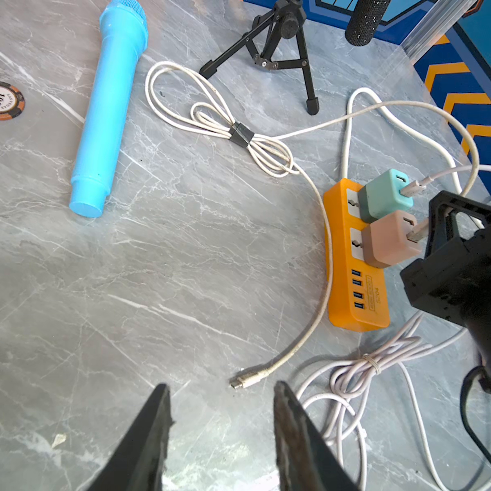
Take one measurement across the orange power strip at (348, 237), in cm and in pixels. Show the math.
Physical span ≈ 16.0 cm
Edges: (341, 179), (361, 331)
Apparent span = √((361 - 341)² + (331 - 179)²) = 153 px
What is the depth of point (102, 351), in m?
0.204
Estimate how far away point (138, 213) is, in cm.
25.4
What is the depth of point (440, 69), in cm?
63.0
